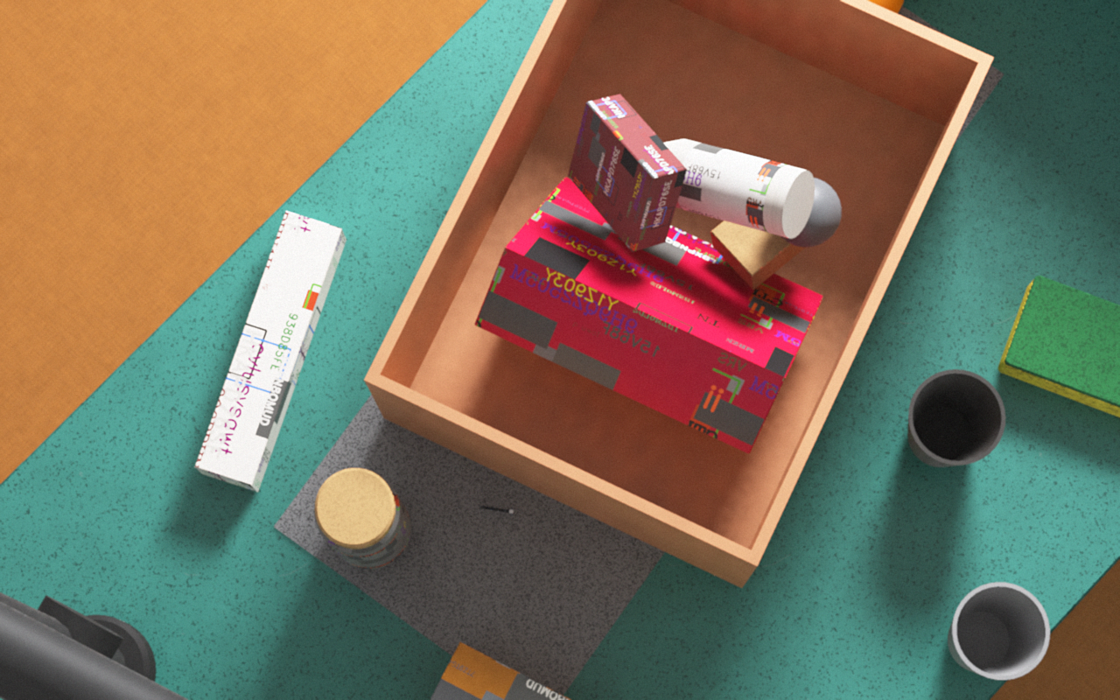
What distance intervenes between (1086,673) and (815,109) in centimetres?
94.5

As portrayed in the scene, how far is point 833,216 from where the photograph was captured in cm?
177.3

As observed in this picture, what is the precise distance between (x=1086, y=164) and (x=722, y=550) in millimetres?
462

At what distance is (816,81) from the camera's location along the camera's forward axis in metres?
1.94

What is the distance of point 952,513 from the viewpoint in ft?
6.18

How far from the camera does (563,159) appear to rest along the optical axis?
6.336 feet

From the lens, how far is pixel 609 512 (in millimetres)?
1804

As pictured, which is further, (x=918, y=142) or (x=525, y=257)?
(x=918, y=142)

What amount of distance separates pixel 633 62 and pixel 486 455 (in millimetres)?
343

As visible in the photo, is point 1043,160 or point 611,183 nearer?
point 611,183

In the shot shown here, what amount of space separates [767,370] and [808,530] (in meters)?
0.20

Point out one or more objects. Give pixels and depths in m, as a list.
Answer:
- cup (999,632): 1.862 m
- box (648,318): 1.734 m

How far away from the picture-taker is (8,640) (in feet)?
4.61

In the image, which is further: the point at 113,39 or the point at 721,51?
the point at 113,39

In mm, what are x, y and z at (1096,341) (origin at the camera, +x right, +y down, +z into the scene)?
(402, -6, 1867)

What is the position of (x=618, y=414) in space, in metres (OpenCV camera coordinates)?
(0.044, 0.049, 1.894)

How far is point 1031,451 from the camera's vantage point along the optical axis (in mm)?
1891

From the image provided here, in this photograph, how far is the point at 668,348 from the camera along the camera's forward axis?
1739 mm
